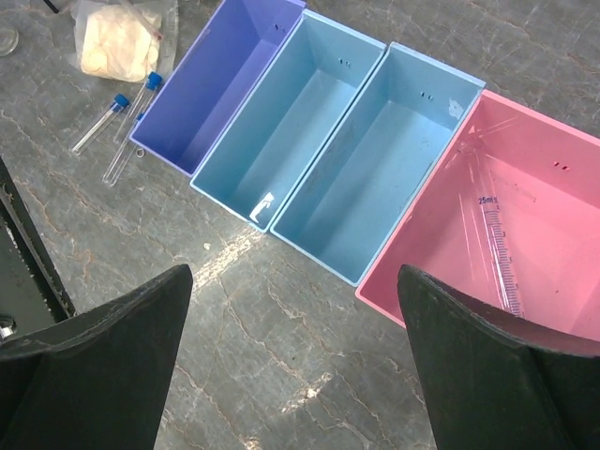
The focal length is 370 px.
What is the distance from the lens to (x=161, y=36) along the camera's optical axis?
1.317 feet

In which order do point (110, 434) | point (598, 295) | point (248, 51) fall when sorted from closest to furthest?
point (110, 434) → point (598, 295) → point (248, 51)

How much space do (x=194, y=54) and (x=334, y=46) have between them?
0.120 meters

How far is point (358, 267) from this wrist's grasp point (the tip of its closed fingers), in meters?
0.173

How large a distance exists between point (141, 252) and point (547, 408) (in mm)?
360

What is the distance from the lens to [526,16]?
329mm

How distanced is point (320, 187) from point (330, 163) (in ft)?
0.075

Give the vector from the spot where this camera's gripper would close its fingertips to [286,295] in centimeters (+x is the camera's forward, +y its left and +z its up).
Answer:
(17.6, 0.8, -4.1)

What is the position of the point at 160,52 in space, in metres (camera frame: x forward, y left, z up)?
(0.399, 0.151, 0.191)

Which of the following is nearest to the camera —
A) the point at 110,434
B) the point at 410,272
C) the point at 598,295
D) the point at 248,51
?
the point at 110,434

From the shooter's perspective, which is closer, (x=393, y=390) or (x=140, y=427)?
(x=140, y=427)

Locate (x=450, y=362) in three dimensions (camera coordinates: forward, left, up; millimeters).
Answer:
(101, -42, -38)

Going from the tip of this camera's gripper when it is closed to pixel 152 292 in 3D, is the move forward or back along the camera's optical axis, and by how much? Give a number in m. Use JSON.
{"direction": "back", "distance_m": 0.035}

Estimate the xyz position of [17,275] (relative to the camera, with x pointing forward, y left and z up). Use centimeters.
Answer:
(38.6, 29.9, -5.3)

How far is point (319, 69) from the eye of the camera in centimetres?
35.3

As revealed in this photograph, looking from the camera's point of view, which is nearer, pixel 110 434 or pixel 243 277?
pixel 110 434

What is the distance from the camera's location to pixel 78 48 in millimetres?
392

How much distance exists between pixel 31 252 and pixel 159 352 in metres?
0.370

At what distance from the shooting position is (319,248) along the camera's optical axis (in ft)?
1.060

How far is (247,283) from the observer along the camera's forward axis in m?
0.335

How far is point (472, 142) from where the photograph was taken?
0.307 m

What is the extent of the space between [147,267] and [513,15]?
0.417 metres

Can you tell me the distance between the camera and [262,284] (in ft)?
1.090

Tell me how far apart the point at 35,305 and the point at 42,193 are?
121 millimetres

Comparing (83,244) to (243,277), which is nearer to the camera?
(243,277)

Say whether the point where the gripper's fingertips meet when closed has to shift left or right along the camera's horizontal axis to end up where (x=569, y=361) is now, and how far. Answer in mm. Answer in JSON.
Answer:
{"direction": "right", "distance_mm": 45}

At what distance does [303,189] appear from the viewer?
271mm
